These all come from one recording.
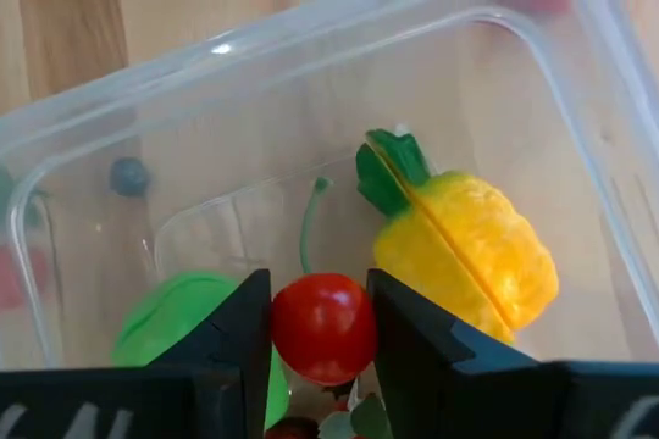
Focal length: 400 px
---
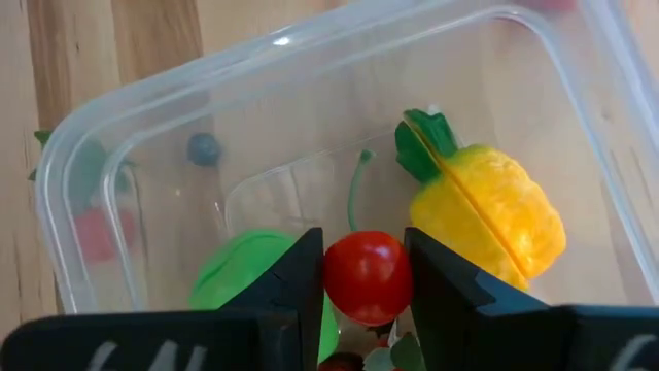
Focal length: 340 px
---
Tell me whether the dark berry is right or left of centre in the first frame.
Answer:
Left
